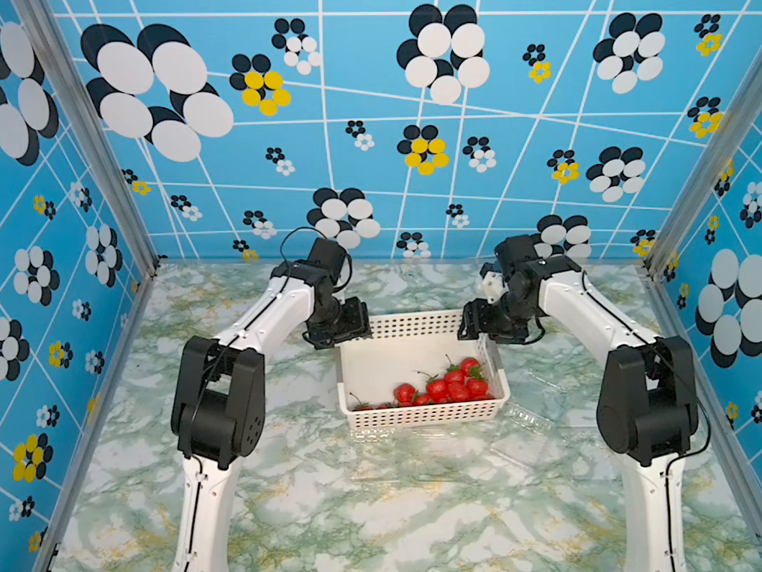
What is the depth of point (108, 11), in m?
0.85
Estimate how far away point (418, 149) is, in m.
1.05
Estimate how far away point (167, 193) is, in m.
1.12
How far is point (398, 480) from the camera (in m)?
0.90
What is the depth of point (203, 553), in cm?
63.2
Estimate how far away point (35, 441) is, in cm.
87.2
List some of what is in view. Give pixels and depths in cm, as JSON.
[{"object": "red strawberry", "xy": [476, 389], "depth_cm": 98.5}]
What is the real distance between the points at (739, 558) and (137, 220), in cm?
128.2
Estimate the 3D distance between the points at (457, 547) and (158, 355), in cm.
67.6
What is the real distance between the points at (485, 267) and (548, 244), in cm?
34.1
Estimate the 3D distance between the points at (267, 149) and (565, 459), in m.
0.81
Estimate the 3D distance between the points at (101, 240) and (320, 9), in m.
0.62
